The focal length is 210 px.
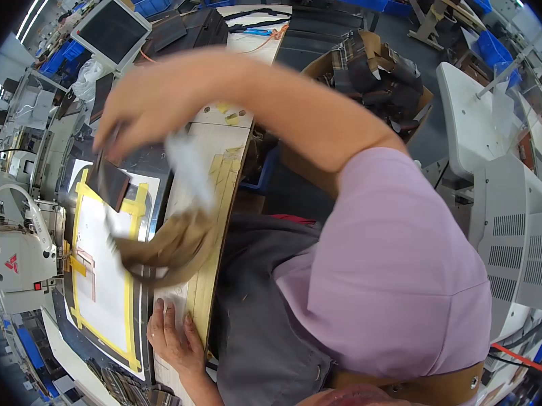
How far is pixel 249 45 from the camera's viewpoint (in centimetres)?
34.2

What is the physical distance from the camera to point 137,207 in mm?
303

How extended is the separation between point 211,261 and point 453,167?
642mm

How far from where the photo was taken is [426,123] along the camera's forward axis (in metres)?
1.048

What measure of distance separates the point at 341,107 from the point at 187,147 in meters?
0.264

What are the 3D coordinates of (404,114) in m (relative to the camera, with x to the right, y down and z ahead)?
(0.423, -0.287, 0.523)

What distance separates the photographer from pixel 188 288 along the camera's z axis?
304 mm

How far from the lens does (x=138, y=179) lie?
30.9 cm

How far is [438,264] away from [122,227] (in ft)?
1.390

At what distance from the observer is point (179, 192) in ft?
1.053

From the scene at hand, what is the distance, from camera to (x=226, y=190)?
1.039 feet

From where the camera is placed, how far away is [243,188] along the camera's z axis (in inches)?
41.00

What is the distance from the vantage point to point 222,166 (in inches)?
12.69

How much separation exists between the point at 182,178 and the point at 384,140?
304 millimetres

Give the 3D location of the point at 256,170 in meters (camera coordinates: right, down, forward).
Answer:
(-0.070, -0.155, 0.983)

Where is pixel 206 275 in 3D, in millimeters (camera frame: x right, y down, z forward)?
(-103, 113, 304)
